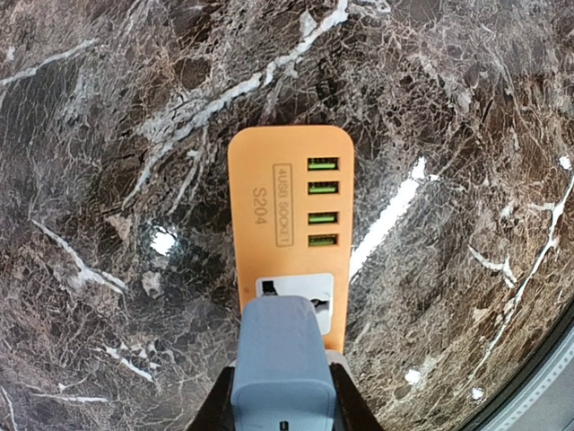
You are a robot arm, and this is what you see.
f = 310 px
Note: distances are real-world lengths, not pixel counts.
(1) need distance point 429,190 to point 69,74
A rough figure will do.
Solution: 203 millimetres
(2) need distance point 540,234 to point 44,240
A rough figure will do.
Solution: 338 millimetres
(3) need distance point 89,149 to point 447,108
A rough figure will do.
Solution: 191 millimetres
